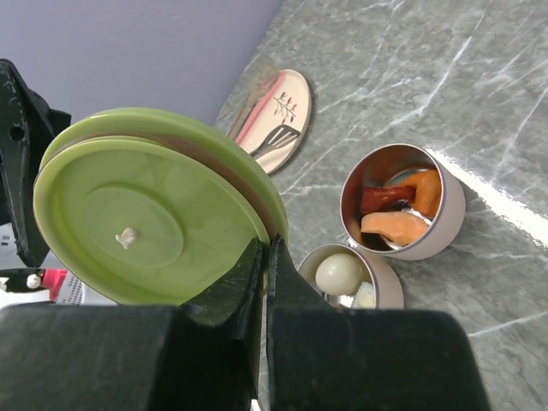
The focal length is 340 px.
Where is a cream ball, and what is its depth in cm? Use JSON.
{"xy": [339, 274], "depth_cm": 38.2}
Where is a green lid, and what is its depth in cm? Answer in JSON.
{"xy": [149, 226], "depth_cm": 14.8}
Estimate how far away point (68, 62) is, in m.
0.654
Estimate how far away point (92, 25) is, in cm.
63.5
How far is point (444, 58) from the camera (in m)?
0.404
